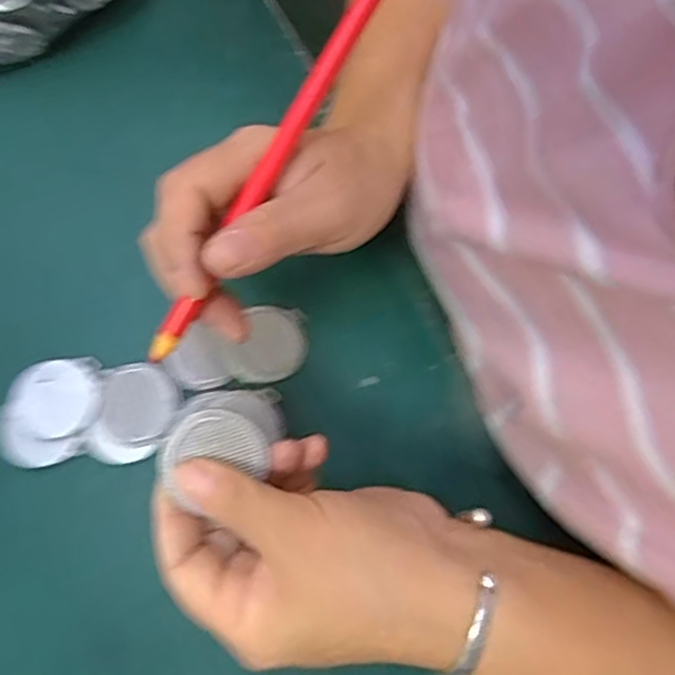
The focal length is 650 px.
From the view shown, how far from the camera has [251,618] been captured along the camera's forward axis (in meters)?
0.23

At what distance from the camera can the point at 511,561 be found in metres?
0.24

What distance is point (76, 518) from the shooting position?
0.34m

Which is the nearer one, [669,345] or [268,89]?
[669,345]

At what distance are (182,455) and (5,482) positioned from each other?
14.0cm

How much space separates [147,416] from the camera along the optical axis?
13.01 inches

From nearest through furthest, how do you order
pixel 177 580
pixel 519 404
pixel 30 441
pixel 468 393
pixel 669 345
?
pixel 669 345
pixel 177 580
pixel 519 404
pixel 30 441
pixel 468 393

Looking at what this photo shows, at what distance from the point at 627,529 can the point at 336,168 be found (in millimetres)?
165

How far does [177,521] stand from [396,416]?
5.26 inches

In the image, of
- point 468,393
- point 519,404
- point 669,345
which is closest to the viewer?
point 669,345

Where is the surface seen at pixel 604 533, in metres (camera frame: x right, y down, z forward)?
(0.093, 0.068, 0.251)

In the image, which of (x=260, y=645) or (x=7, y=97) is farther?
(x=7, y=97)

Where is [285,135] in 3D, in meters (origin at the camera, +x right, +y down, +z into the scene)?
(-0.019, -0.076, 0.237)

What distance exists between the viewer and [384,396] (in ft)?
1.14

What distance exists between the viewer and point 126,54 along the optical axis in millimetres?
375

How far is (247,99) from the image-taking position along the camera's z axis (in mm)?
391

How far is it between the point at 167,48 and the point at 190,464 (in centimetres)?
26.6

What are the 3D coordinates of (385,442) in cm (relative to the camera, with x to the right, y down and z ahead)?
(2.3, 5.2, 34.1)

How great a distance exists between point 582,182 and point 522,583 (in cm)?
13.2

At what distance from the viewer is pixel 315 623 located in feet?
0.73

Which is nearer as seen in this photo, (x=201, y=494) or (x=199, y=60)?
(x=201, y=494)

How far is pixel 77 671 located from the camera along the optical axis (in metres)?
0.33

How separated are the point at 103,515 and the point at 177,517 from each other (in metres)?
0.11
